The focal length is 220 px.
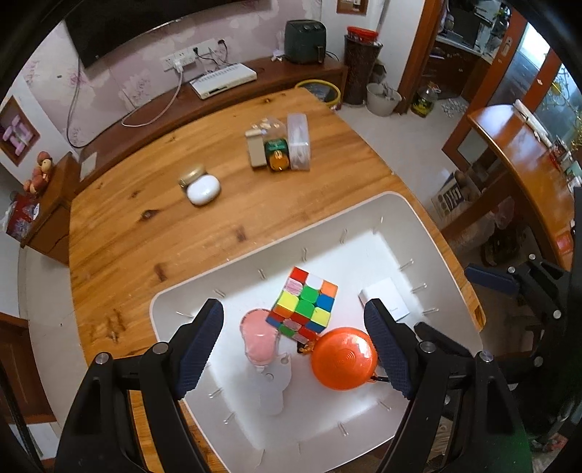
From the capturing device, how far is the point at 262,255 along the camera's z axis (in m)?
0.224

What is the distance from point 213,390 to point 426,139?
1.787 metres

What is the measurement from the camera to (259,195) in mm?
331

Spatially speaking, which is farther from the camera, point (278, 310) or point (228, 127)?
point (228, 127)

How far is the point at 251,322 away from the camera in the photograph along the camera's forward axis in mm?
240

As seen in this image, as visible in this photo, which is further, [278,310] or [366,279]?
[366,279]

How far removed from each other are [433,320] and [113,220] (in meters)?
0.547

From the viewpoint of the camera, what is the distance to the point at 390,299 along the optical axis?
24.4cm

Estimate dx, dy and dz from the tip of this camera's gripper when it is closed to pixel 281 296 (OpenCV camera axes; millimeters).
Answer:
(-10, 16, 79)

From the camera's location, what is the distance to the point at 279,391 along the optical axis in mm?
217

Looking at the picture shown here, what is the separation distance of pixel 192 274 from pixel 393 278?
27.6 centimetres

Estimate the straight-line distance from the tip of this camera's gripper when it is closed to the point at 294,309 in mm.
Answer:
78

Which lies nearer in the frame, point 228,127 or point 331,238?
point 331,238

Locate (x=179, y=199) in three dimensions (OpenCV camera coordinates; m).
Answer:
(-0.184, -0.072, 0.329)

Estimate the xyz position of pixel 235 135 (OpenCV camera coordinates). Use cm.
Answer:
(-10.8, -20.6, 38.3)

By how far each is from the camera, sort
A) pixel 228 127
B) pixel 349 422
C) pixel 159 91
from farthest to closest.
1. pixel 159 91
2. pixel 228 127
3. pixel 349 422

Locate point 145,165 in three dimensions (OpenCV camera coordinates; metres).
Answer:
(-0.295, -0.157, 0.361)

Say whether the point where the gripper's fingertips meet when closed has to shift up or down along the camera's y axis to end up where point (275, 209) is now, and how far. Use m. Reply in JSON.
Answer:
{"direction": "up", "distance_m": 0.084}

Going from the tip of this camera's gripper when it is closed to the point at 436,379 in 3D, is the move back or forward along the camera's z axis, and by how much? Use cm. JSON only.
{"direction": "back", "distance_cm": 7.6}

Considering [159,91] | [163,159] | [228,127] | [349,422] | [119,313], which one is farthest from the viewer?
[159,91]

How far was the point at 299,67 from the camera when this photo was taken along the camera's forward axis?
1.003 m

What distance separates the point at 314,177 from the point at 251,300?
0.211 meters

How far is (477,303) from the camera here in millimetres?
266

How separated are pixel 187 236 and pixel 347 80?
4.913 feet

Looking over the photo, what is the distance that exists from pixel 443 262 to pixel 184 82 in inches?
58.10

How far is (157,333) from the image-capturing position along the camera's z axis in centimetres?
17.5

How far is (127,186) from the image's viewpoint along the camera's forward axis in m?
0.342
